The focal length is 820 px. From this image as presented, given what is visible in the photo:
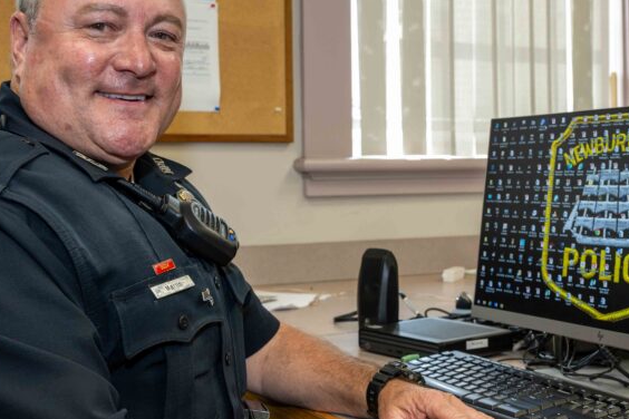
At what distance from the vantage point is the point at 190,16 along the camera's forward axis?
2180mm

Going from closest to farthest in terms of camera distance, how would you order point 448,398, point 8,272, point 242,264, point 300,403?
point 8,272
point 448,398
point 300,403
point 242,264

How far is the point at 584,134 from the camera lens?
3.90ft

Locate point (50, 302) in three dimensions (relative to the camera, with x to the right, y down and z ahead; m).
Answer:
(-0.25, 0.09, 0.77)

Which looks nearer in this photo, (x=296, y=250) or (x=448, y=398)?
(x=448, y=398)

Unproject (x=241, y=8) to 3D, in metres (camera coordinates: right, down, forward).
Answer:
(-0.20, -0.55, 2.25)

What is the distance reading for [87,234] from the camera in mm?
862

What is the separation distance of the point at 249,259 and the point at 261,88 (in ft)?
1.55

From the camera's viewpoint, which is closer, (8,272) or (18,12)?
(8,272)

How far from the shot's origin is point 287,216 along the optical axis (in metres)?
2.32

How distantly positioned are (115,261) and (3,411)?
0.71 feet

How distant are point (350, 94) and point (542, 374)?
4.72 ft

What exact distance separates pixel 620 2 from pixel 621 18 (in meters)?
0.05

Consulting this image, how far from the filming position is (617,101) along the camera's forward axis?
2826 millimetres

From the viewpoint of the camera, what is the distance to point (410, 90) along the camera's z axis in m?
2.50

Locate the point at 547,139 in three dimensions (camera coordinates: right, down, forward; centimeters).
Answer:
(35, -10, 125)

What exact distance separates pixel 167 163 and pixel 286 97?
3.37 ft

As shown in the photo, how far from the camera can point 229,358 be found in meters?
1.01

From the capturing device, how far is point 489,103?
104 inches

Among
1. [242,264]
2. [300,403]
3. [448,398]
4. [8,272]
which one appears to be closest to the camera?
[8,272]

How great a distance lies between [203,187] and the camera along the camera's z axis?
2.21 meters

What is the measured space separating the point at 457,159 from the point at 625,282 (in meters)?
1.47
